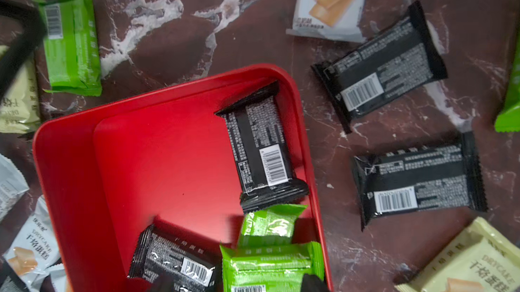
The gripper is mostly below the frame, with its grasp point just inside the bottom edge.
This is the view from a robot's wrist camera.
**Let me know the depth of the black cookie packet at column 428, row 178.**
17.0 centimetres

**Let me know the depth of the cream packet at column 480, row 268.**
17.2 centimetres

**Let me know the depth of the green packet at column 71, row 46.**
20.0 centimetres

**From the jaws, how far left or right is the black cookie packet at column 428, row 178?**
13.7 centimetres to the right

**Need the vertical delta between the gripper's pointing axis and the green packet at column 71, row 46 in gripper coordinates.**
7.2 centimetres up

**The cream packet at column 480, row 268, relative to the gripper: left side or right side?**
Right

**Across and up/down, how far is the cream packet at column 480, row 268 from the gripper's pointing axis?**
17.6 centimetres to the right and 6.0 centimetres down

